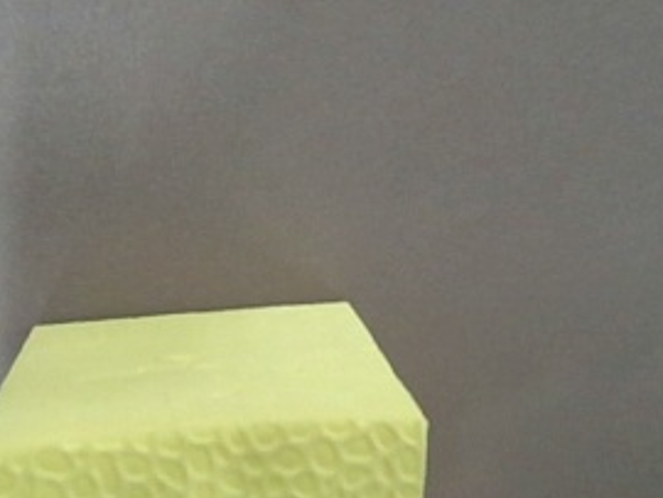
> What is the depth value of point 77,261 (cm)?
17.9 centimetres from the camera.
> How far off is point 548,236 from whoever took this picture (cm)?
Approximately 19.1 centimetres.
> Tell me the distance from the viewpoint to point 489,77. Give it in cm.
Close to 18.4 centimetres.
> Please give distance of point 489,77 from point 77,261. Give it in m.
roughly 0.087 metres
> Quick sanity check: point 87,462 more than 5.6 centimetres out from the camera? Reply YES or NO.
YES.
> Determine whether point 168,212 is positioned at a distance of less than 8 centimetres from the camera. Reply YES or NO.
NO.
